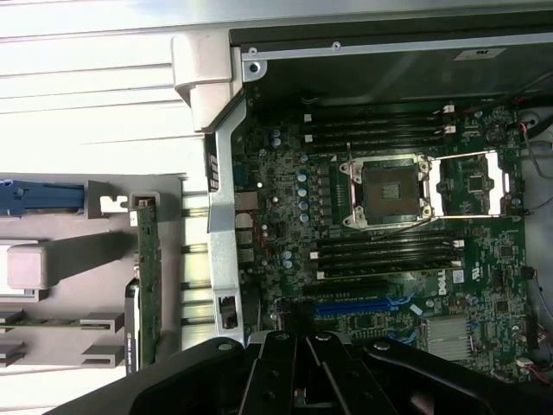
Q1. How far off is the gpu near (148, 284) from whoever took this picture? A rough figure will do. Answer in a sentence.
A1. The camera is 31 cm from the gpu near (148, 284).

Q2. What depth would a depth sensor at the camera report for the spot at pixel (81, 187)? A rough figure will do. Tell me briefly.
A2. Around 32 cm.

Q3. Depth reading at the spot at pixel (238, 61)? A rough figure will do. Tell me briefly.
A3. Maybe 20 cm.

